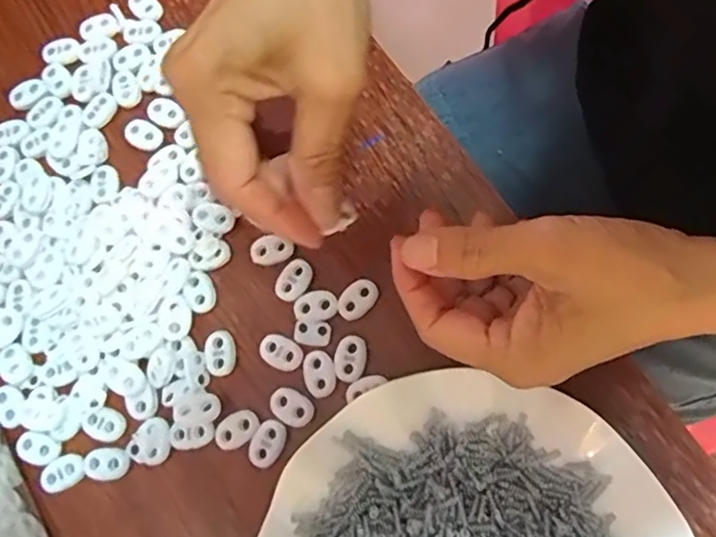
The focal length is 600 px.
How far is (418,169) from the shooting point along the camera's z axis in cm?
32.6

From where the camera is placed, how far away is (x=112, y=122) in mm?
367

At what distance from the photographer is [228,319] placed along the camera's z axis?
0.331 metres

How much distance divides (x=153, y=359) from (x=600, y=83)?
0.317 meters

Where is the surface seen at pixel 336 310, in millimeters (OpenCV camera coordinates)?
(-10, 22, 315)

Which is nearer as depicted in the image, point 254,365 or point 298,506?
point 298,506

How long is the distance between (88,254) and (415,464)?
0.668 feet

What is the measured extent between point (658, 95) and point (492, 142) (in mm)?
125

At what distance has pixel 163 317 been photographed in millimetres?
325

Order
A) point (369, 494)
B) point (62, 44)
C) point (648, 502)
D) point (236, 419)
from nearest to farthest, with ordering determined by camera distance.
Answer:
point (648, 502)
point (369, 494)
point (236, 419)
point (62, 44)

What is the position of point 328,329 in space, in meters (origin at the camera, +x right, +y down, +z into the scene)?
(-0.015, 0.031, 0.315)

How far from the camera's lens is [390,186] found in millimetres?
329

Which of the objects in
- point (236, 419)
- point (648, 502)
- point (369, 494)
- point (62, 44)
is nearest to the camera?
point (648, 502)

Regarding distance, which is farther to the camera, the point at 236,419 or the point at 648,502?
the point at 236,419

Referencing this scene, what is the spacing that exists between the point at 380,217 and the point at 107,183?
6.10 inches

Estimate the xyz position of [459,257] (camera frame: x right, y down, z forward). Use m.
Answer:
(0.040, -0.004, 0.233)

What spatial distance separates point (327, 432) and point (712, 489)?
7.03 inches

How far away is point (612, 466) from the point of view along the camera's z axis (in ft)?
0.846

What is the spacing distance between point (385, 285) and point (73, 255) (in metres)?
0.168

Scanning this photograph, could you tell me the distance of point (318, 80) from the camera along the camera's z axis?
232 millimetres

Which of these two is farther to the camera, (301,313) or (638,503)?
(301,313)

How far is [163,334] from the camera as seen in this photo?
0.324 metres

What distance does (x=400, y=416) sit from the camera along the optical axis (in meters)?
0.284
